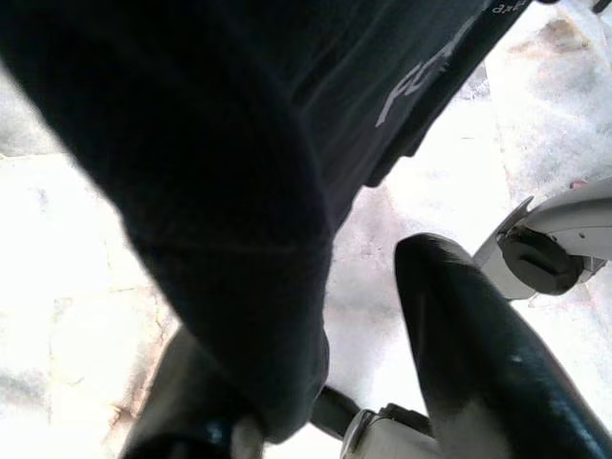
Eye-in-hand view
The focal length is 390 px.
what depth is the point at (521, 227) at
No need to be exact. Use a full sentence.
The distance between the camera and the point at (521, 227) comes out to 44 cm.

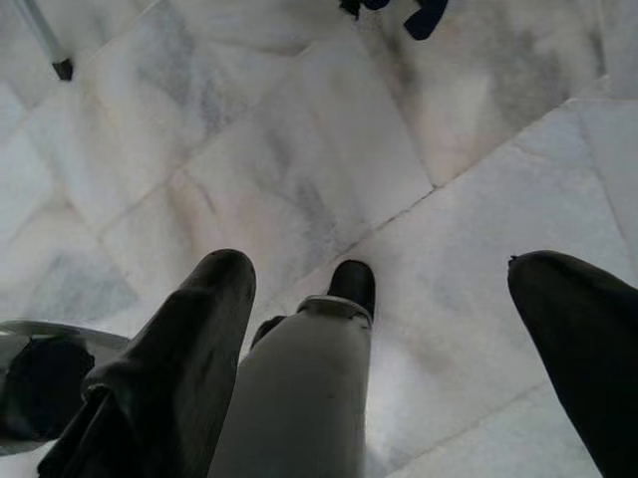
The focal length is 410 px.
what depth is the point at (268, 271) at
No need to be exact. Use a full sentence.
The distance between the camera and the point at (268, 271) comes out to 65 cm.

